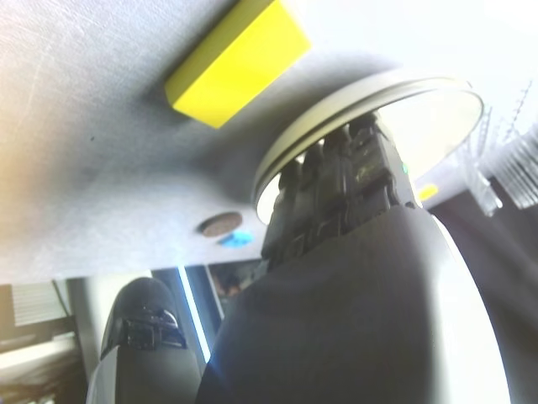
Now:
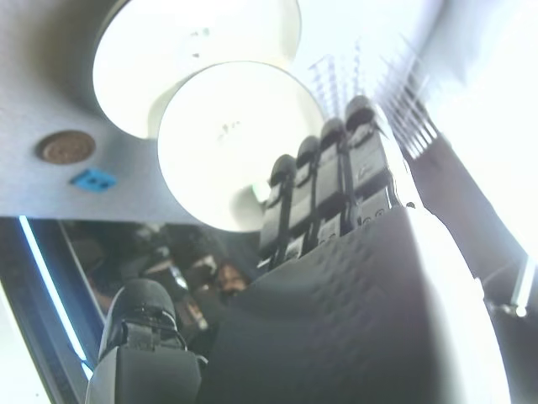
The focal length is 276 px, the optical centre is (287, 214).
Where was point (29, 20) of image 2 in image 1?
[207, 153]
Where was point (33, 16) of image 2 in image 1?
[210, 150]
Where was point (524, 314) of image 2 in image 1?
out of view
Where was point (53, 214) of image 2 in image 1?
[202, 262]
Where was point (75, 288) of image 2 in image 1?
[208, 304]
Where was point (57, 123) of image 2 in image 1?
[216, 210]
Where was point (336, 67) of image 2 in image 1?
[492, 116]
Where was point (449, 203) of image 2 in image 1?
out of view
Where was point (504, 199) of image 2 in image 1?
out of view
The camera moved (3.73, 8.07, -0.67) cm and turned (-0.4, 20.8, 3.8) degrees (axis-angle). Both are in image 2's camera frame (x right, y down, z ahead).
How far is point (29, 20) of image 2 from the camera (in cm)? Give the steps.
Same point in image 1: (207, 153)
Lens distortion: too large to triangulate
Depth by eye ≈ 16.0 cm
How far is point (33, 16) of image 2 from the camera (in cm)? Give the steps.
Same point in image 1: (210, 150)
Lens distortion: too large to triangulate
Depth by eye ≈ 15.9 cm
